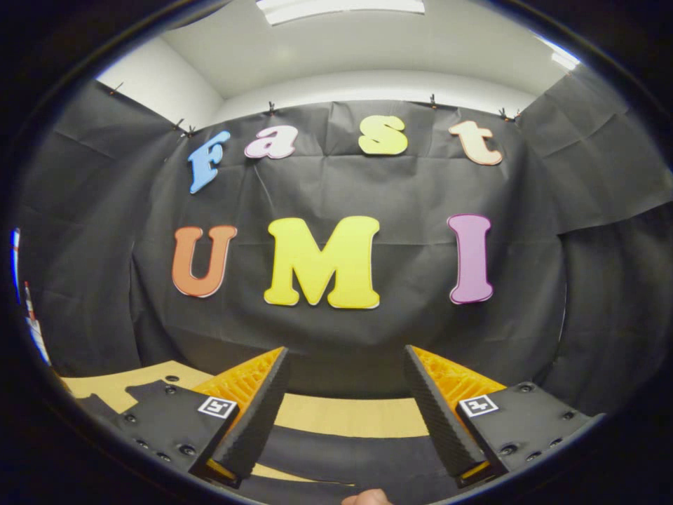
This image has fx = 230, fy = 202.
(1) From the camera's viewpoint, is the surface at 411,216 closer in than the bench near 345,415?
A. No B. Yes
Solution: A.
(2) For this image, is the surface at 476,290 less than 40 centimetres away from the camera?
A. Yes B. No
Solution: B.
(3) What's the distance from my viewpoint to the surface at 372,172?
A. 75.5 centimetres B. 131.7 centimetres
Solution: A.
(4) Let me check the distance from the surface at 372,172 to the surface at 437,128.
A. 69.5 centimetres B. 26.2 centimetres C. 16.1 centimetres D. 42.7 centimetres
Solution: D.
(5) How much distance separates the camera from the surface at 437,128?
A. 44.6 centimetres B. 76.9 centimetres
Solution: B.
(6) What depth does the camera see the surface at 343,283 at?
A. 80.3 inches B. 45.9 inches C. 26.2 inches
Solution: C.
